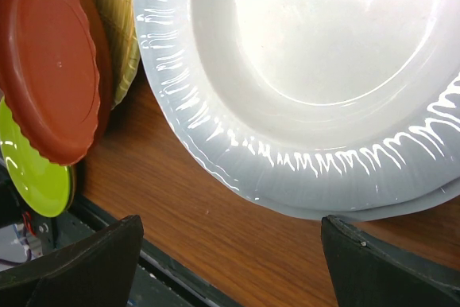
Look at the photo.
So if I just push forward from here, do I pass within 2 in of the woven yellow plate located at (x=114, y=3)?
No
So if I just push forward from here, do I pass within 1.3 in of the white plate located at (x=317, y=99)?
No
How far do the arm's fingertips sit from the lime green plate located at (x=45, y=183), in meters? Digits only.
0.325
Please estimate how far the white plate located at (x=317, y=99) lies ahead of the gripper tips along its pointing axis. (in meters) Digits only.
0.052
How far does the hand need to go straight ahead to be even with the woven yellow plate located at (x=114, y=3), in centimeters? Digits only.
16.7
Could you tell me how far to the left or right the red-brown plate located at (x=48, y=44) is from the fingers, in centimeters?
16.2 to the left
